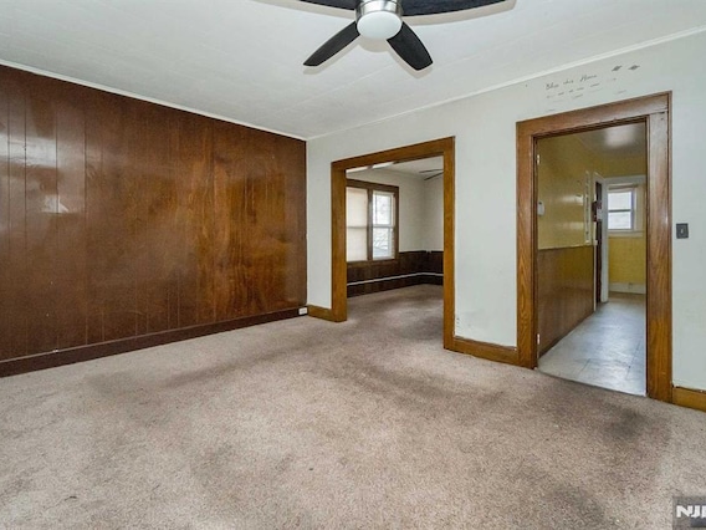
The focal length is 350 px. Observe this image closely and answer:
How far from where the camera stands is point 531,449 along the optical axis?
1936mm

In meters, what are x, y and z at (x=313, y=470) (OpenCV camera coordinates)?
(-0.20, 1.03, 1.76)

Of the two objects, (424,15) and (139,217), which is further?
(139,217)

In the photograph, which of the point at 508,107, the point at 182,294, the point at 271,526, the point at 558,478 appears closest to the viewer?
the point at 271,526

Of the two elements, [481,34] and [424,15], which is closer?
[424,15]

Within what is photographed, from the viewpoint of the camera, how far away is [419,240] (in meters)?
8.78

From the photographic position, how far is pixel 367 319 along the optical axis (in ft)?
17.1

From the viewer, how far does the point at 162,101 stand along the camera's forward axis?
3830 millimetres

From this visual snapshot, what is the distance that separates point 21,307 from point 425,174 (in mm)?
7495

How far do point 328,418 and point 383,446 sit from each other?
0.45m

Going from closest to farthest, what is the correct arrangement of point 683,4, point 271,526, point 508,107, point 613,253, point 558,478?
1. point 271,526
2. point 558,478
3. point 683,4
4. point 508,107
5. point 613,253

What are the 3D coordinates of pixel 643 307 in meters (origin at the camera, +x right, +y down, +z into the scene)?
(4.87, 0.72, 5.90)

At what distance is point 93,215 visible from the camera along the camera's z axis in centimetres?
345

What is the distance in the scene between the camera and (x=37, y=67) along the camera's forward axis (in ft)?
10.1

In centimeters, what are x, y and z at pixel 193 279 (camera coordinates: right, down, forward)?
(-189, 17, 417)

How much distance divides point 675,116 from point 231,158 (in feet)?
14.1

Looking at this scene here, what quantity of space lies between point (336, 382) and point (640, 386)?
2.41 meters

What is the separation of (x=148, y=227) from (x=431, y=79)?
10.7 feet

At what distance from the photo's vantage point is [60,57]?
2.90 m

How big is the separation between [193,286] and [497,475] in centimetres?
365

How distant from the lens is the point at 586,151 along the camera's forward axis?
17.3 ft

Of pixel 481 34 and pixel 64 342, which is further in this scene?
pixel 64 342

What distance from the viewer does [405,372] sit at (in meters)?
3.10
